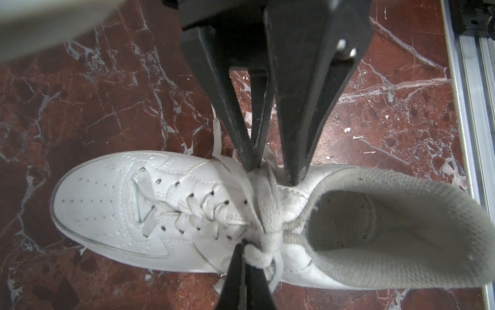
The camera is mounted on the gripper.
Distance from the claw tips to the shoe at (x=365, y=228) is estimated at 5 inches.
